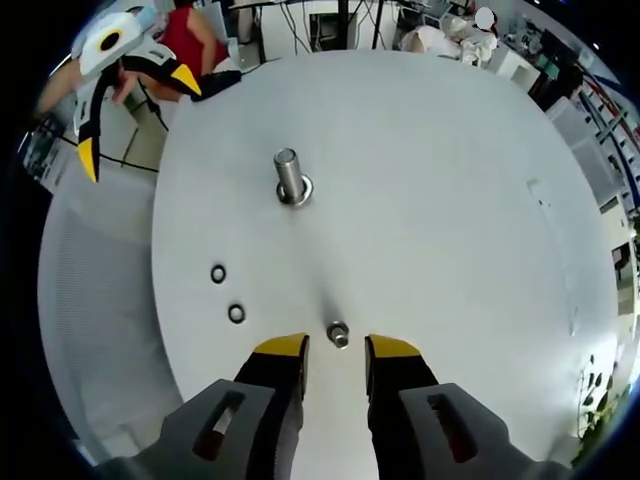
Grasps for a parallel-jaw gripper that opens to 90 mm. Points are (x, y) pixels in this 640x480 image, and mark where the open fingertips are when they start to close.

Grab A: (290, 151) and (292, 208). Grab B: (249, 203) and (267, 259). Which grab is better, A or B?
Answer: A

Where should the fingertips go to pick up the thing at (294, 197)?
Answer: [[269, 186], [313, 174]]

